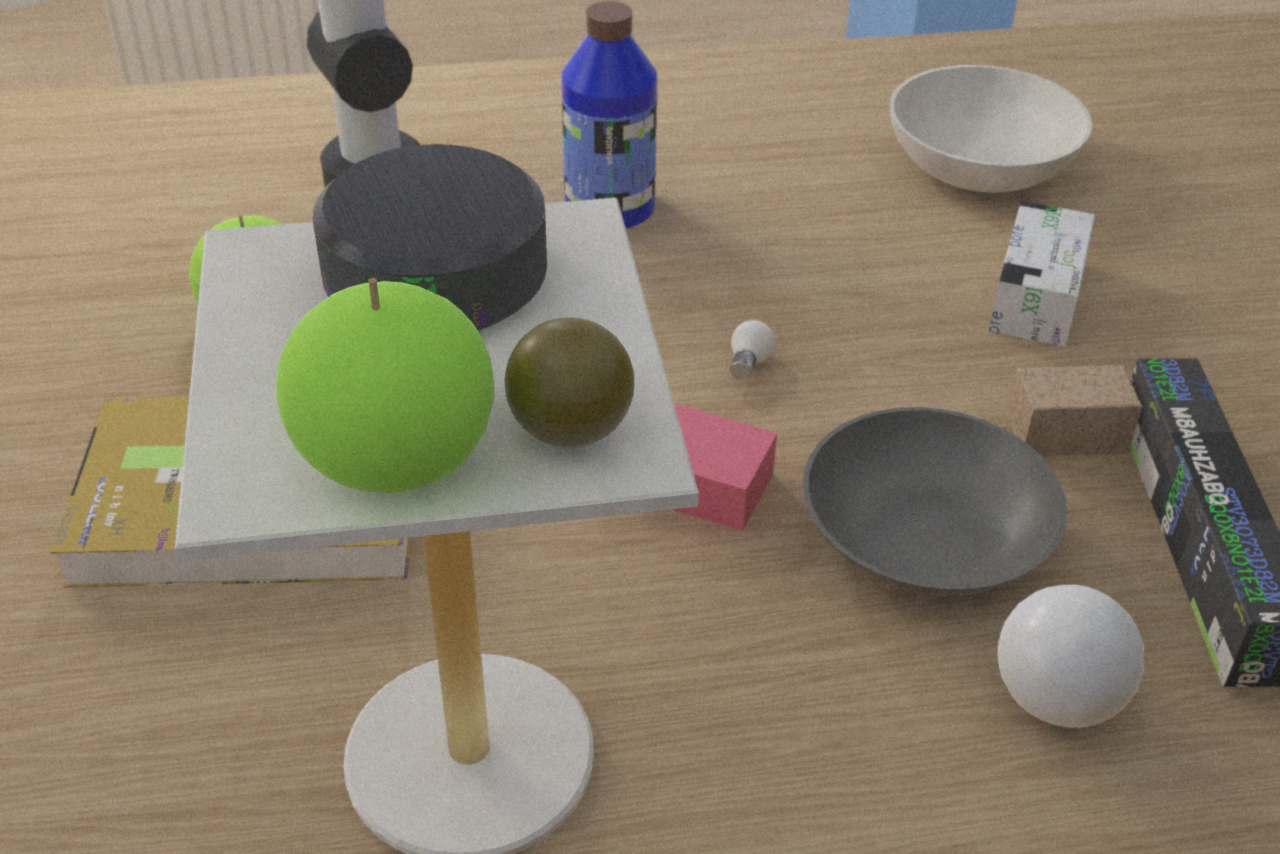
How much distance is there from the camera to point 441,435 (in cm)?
45.1

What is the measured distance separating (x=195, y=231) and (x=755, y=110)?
1.411 ft

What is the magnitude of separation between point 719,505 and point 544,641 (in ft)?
0.410

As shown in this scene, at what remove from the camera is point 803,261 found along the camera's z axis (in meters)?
1.007

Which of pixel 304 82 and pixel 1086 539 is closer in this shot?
pixel 1086 539

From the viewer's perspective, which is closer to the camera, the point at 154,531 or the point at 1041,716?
the point at 1041,716

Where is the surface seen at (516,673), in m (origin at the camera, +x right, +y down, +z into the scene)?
(-0.060, 0.120, 0.730)

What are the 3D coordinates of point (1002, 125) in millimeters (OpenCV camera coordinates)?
(272, -226, 1124)

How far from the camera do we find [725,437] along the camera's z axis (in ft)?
2.711

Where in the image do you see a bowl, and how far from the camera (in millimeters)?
(934,500), 830 millimeters

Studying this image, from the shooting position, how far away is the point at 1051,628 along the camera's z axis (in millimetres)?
684

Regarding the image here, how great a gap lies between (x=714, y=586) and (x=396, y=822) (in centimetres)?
21.1

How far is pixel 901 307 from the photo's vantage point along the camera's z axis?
97.0cm

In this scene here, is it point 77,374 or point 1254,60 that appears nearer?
point 77,374

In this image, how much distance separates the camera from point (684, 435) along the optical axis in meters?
0.827

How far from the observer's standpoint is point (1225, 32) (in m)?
1.266

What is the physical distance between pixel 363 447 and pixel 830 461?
1.384ft

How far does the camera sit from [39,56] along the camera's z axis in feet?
9.823
